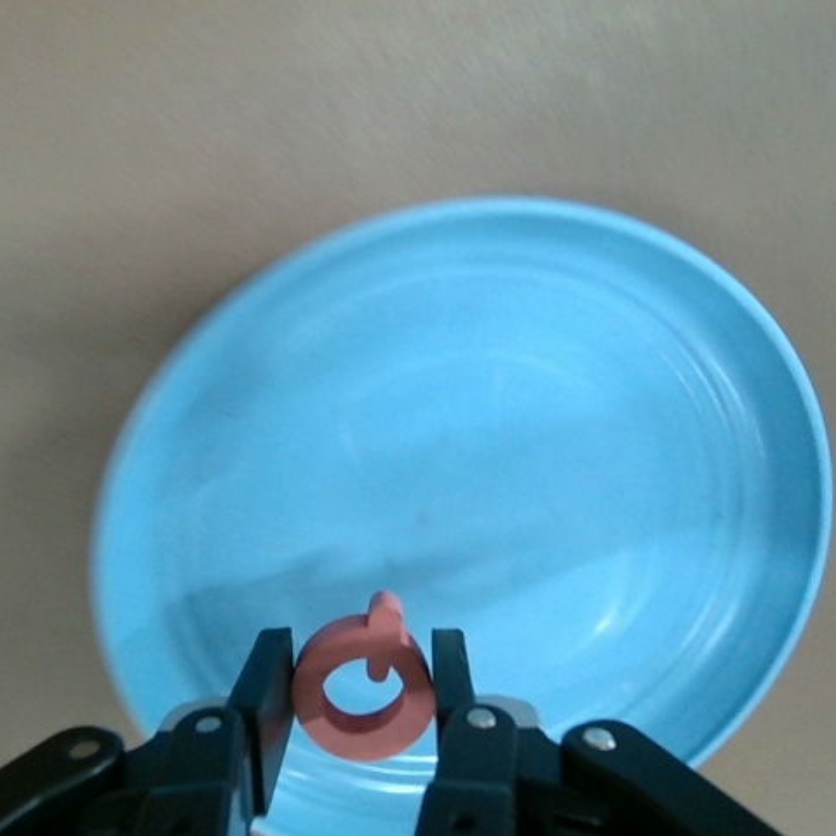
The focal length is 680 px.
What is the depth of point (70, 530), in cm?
18.4
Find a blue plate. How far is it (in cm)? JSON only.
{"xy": [514, 413], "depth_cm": 18.5}
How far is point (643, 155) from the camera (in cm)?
17.2
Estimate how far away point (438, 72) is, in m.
0.160
